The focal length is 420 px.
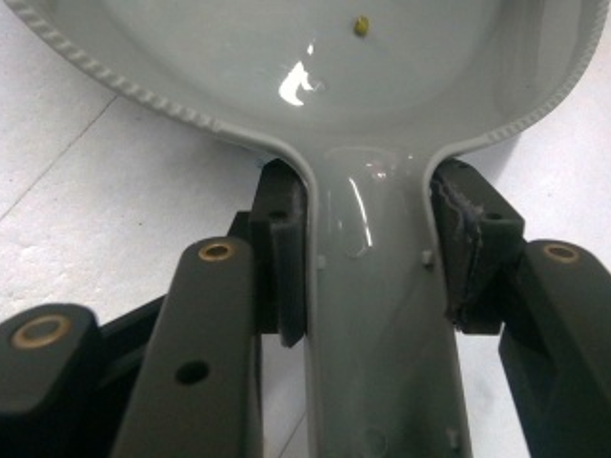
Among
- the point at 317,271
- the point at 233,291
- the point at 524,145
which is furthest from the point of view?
the point at 524,145

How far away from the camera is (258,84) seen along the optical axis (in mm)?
116

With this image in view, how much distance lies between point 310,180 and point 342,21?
0.211 feet

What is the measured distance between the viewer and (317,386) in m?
0.080

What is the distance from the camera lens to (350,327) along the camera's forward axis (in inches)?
3.28

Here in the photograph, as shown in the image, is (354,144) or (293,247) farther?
(354,144)

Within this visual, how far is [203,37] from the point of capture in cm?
11.5

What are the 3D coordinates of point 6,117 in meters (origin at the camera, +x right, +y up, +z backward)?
(-0.076, 0.028, -0.111)

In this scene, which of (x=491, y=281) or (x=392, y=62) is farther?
(x=392, y=62)

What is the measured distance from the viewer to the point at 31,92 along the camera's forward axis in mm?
113

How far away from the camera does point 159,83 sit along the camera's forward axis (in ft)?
0.322

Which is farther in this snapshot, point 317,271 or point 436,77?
point 436,77

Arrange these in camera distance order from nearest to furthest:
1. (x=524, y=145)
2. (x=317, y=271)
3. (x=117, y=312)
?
(x=317, y=271) < (x=117, y=312) < (x=524, y=145)

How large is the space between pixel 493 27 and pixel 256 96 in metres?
0.083

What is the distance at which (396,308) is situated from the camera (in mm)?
84

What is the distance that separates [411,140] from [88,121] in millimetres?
86

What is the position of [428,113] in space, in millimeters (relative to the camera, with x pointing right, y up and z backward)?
(37, 35, -123)

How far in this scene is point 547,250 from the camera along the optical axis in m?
0.073

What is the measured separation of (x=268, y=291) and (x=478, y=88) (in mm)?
92

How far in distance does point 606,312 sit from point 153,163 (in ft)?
0.356

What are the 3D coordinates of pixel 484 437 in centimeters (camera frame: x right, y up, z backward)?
(5.5, -6.5, -12.3)

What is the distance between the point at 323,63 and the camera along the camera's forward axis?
12.2cm

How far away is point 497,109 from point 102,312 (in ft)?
0.385
